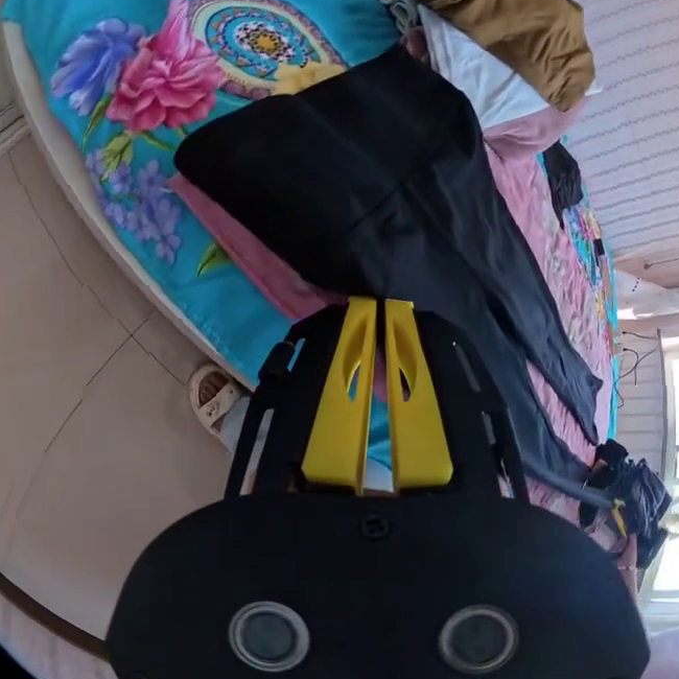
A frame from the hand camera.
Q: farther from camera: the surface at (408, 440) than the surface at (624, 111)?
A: no
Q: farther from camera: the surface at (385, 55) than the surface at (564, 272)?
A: no
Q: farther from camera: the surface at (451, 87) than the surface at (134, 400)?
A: no
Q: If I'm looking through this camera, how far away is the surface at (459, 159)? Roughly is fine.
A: 0.28 meters
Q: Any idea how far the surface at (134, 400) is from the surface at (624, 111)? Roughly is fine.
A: 2.68 meters
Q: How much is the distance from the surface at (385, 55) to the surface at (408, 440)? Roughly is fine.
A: 0.44 meters
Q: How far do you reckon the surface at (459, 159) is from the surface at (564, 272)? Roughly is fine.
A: 0.63 meters
